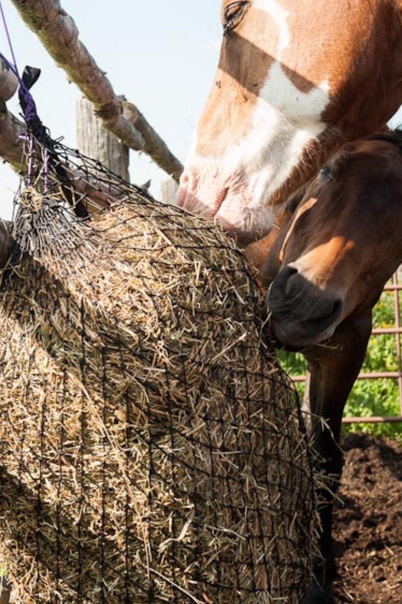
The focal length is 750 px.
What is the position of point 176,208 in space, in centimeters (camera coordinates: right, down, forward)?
(-6, -25, 201)

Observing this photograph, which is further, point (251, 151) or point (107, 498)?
point (251, 151)

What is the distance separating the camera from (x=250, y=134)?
8.17ft

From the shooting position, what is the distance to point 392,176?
3.52 metres

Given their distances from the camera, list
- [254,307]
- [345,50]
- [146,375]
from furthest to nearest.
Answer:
[345,50], [254,307], [146,375]

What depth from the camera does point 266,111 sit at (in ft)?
8.06

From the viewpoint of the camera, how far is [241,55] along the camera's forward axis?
2.49m

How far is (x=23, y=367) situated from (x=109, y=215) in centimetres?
45

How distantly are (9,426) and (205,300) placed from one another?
548 mm

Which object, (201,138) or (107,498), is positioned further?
(201,138)

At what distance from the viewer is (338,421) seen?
399cm

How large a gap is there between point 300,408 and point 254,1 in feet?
4.44

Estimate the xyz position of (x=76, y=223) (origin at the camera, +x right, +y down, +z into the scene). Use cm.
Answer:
(-31, -19, 182)

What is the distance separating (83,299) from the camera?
67.2 inches

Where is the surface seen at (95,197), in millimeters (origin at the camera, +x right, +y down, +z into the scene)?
(-309, -306, 2156)

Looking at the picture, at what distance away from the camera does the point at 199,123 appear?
104 inches

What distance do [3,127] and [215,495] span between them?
117 centimetres

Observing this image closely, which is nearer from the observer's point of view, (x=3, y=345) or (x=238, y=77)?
(x=3, y=345)

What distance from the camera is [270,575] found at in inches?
71.5

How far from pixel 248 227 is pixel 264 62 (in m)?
0.55

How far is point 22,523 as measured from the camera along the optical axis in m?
1.77

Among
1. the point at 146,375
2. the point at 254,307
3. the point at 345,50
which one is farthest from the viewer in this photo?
the point at 345,50

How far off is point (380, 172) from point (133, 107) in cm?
221
